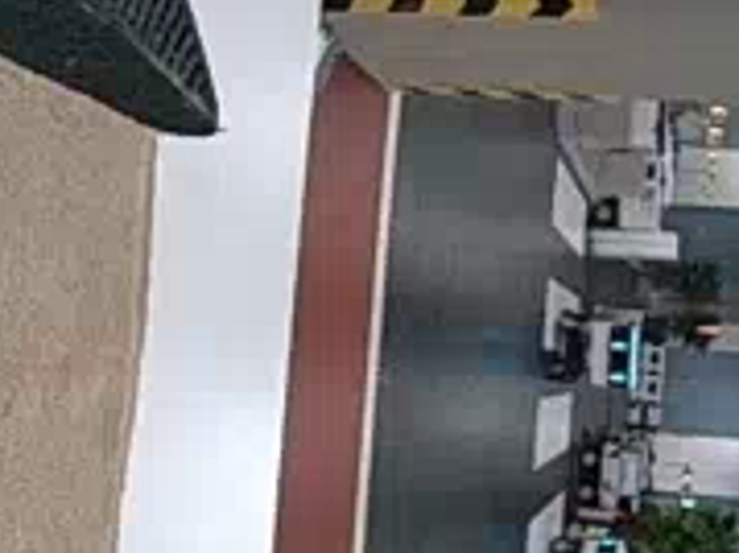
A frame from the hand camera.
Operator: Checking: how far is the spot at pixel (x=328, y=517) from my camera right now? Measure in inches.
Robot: 117.8 inches.
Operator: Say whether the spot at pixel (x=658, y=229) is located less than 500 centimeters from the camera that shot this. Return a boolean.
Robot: False
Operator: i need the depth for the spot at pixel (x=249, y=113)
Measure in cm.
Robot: 60.7 centimeters.
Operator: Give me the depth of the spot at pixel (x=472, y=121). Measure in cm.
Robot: 440.2 centimeters.
